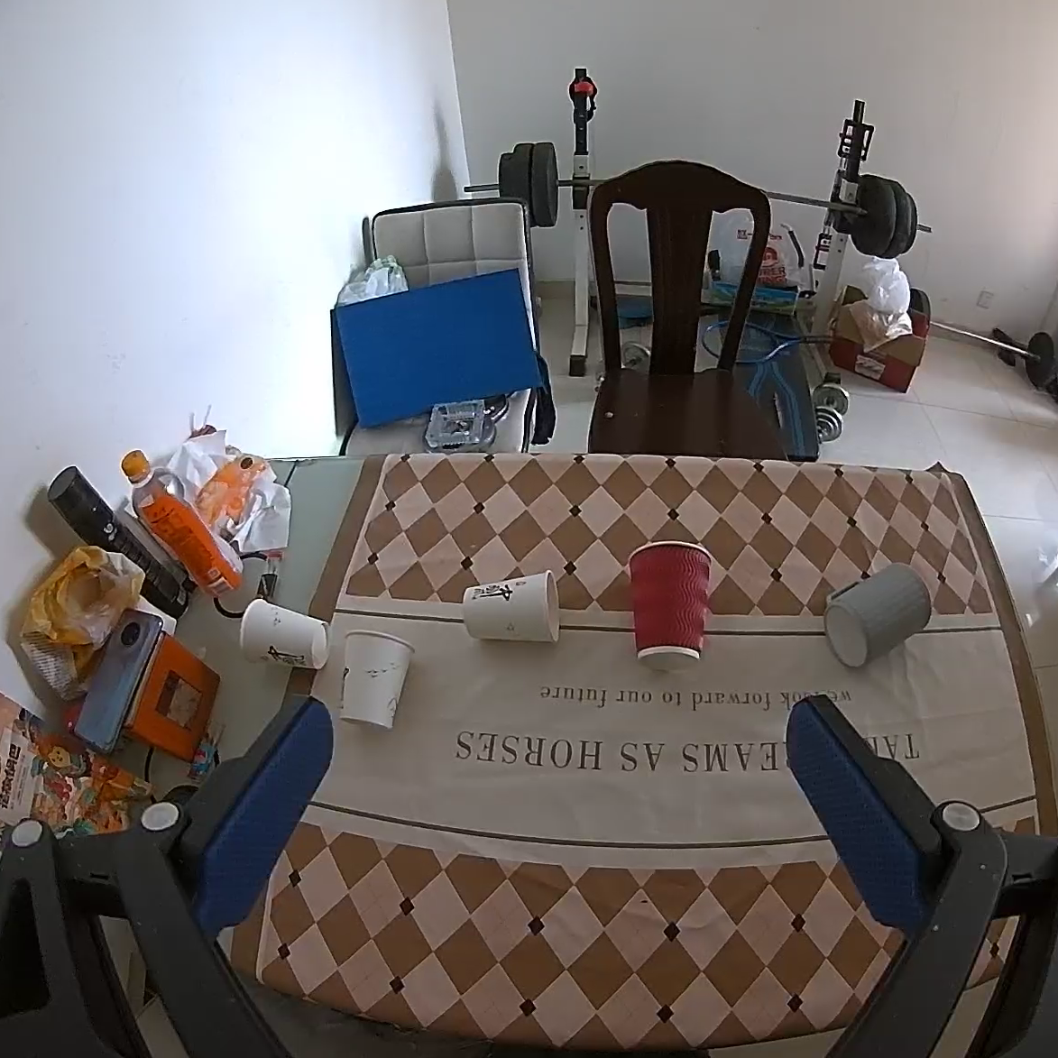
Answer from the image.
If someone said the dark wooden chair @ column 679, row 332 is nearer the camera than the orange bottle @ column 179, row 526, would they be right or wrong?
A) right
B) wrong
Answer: B) wrong
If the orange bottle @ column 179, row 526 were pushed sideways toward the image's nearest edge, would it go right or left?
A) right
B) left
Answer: B) left
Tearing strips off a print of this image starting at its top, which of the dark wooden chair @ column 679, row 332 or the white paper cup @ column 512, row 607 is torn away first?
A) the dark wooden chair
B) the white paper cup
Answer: A) the dark wooden chair
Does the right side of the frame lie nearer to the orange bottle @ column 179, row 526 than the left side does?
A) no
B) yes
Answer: A) no
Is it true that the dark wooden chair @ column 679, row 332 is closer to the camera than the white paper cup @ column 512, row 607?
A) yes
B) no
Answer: B) no
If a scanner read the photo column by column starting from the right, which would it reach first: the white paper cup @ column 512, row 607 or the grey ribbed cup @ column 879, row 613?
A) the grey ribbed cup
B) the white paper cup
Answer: A) the grey ribbed cup
